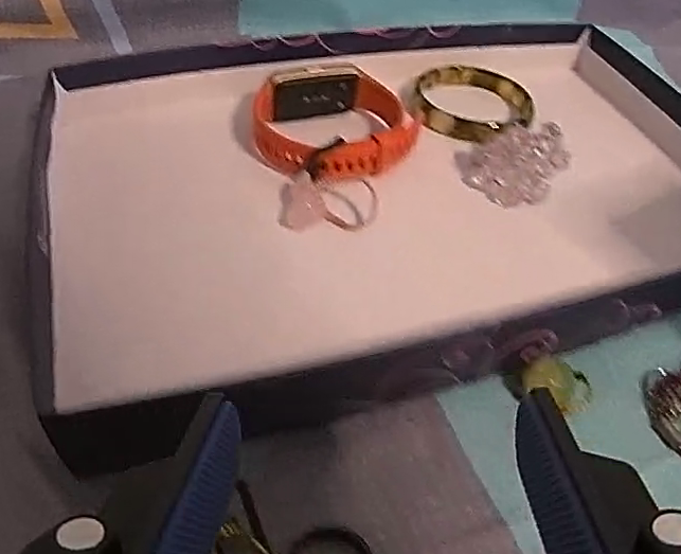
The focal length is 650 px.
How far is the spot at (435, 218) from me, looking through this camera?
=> 25cm.
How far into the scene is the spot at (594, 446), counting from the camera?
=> 18cm.
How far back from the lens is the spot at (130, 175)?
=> 26cm.
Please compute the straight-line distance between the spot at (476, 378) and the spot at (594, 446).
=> 4cm.
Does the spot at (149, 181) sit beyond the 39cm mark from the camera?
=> No.
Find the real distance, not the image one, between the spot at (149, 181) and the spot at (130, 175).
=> 1cm.
